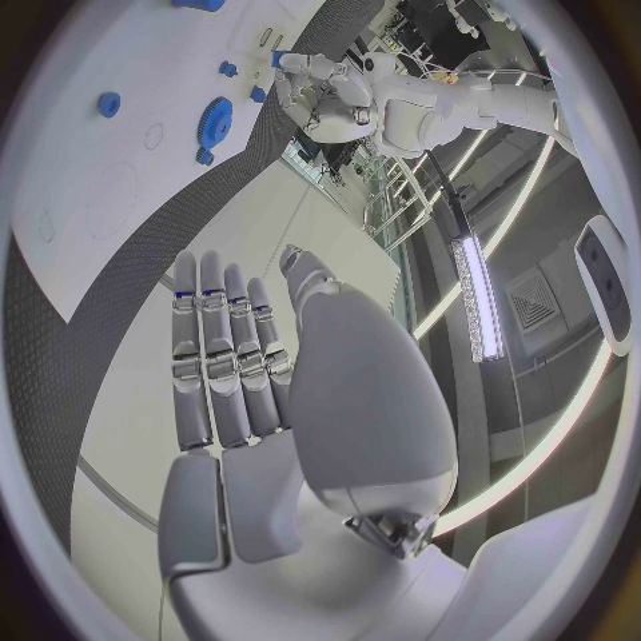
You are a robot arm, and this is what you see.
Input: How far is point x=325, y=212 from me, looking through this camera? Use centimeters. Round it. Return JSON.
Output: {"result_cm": 131}
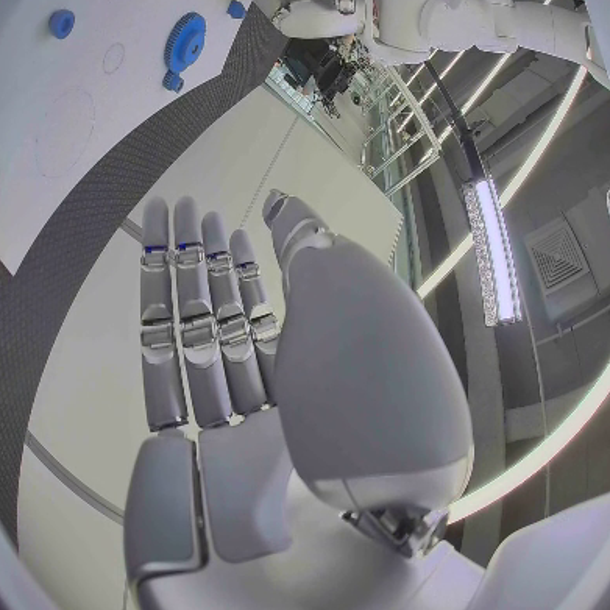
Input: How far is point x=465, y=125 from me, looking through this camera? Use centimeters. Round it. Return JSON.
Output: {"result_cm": 49}
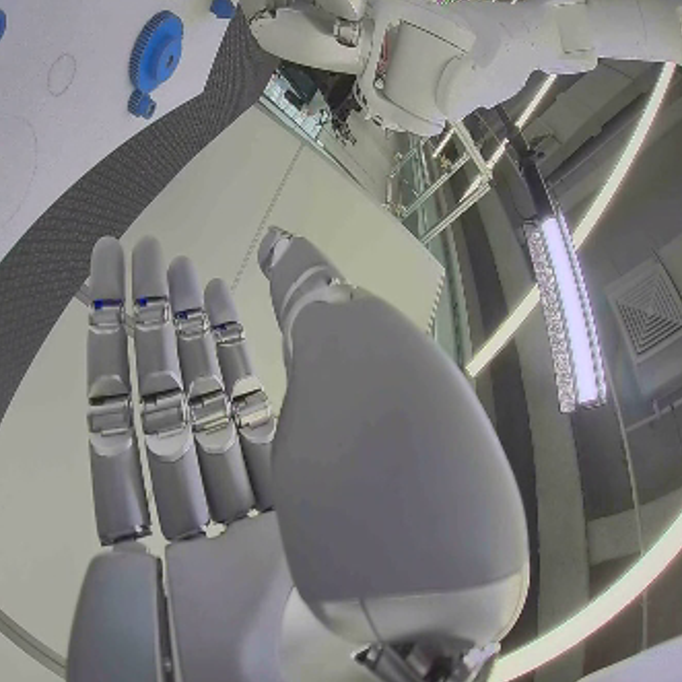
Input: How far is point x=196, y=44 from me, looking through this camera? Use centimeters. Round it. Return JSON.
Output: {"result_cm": 22}
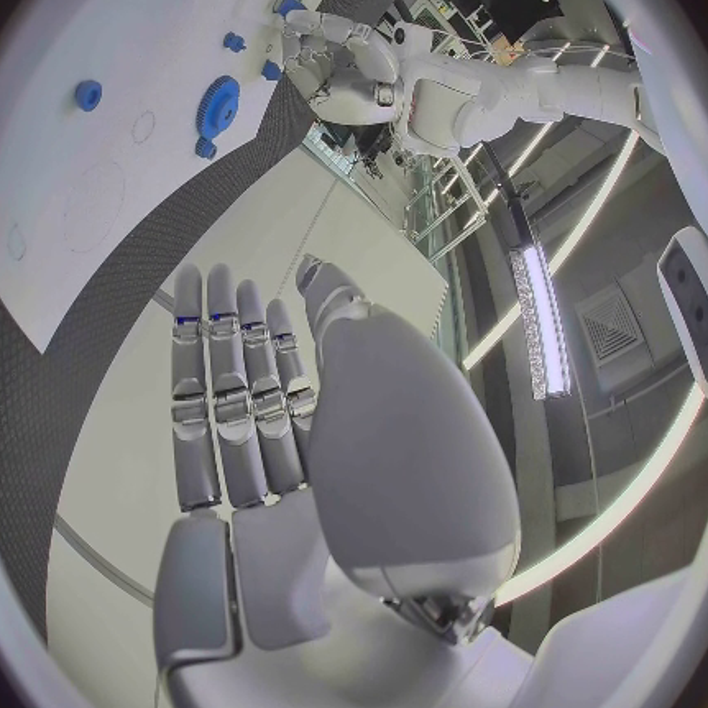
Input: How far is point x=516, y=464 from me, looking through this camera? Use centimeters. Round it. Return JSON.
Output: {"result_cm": 185}
